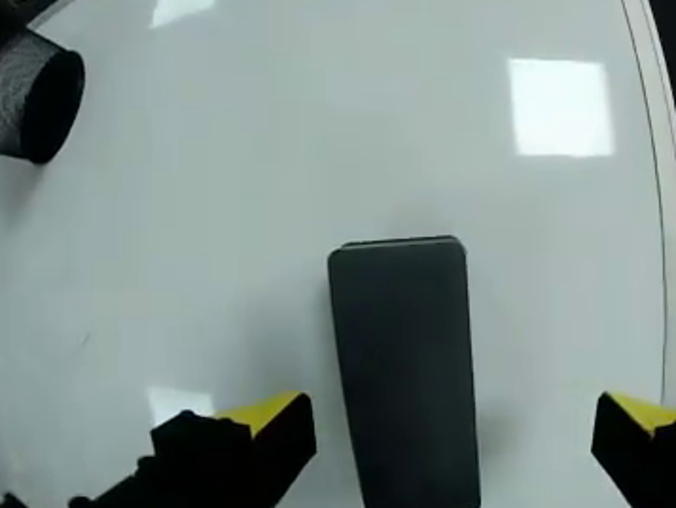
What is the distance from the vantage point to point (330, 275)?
137 mm

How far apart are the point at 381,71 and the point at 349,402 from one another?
0.462 feet

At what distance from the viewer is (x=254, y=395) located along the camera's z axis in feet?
0.62

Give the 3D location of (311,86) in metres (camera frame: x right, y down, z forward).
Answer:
(-0.016, -0.078, 0.177)

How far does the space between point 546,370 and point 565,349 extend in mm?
13

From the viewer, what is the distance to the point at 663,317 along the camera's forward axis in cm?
13.9

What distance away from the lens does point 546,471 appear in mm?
154

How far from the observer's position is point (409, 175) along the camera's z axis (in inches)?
6.57

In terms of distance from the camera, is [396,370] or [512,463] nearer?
[396,370]

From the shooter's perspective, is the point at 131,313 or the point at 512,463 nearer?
the point at 512,463

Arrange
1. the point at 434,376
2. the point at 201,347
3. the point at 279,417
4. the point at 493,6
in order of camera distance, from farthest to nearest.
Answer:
the point at 201,347 > the point at 493,6 > the point at 434,376 > the point at 279,417

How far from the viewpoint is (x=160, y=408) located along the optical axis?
0.672ft

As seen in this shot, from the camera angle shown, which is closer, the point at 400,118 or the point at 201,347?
the point at 400,118

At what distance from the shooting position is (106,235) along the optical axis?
21.0cm

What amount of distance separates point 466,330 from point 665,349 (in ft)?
0.37

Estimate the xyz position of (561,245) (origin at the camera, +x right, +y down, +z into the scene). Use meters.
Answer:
(0.095, -0.004, 0.152)

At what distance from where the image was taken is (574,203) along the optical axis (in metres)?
0.15

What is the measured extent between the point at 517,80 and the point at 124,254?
0.734 ft

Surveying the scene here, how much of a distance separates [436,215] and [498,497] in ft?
0.47

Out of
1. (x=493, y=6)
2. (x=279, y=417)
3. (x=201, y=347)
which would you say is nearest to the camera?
(x=279, y=417)

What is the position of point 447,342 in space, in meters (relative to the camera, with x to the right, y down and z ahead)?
(0.036, 0.030, 0.128)

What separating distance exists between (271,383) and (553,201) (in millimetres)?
155

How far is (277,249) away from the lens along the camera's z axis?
0.598ft
